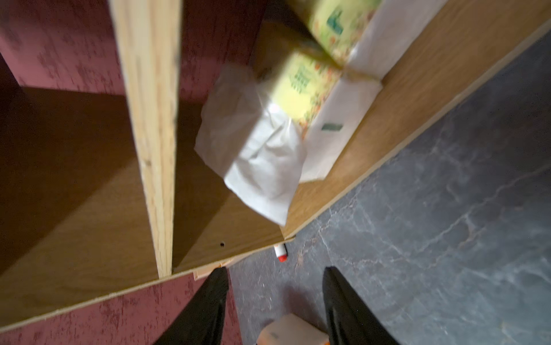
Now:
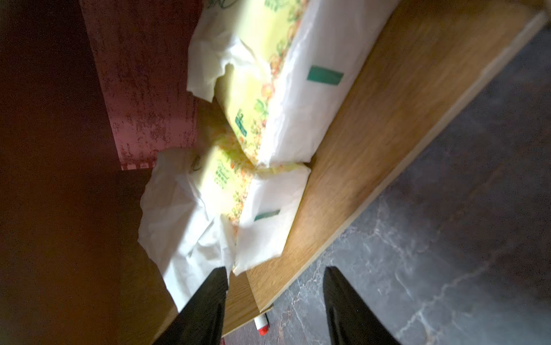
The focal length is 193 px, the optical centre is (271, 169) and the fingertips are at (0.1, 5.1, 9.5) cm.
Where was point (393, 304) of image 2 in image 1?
[438, 211]
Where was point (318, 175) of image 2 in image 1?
[387, 94]
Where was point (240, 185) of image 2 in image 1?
[324, 85]
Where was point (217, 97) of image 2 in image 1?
[297, 6]
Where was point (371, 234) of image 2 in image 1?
[427, 153]
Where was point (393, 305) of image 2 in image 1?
[438, 213]
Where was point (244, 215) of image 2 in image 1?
[316, 120]
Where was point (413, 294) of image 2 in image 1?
[462, 200]
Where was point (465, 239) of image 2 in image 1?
[535, 142]
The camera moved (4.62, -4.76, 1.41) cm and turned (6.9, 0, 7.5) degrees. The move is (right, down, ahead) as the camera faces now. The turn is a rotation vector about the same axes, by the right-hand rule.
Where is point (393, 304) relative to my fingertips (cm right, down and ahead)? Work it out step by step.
In image 1: (438, 211)
Lens distortion: small
Corrected for the turn = (438, 211) rotated by (-6.9, 0, -7.5) degrees = (448, 213)
Parallax in y = 213 − 304 = -91 px
Pixels from centre = 213 − 169 = 44 px
Depth = (focal length × move down − pixels from centre × move ahead) ÷ parallax = (193 × (-4.76) − 44 × 1.41) ÷ (-91) = (-918.68 − 62.04) ÷ (-91) = -980.72 ÷ (-91) = 10.8 cm
Right of the camera ≈ 6.8 cm
Down from the camera ≈ 7.0 cm
From the fingertips = (right, down, depth) − fingertips = (6.8, 7.0, 10.8) − (0.1, 5.1, 9.5) = (6.7, 1.9, 1.3) cm
Between the fingers? no
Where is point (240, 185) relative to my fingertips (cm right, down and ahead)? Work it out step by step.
In image 1: (324, 85)
Lens distortion: small, but non-square pixels can throw off triangulation
Depth ≈ 11.5 cm
Right of the camera = (x − centre x) × depth ÷ focal length = (240 − 271) × 11.5 ÷ 193 = -1.8 cm
Down from the camera = (y − centre y) × depth ÷ focal length = (185 − 169) × 11.5 ÷ 193 = 1.0 cm
From the fingertips = (right, down, depth) − fingertips = (-1.8, 1.0, 11.5) − (0.1, 5.1, 9.5) = (-1.9, -4.1, 2.0) cm
Between the fingers? no
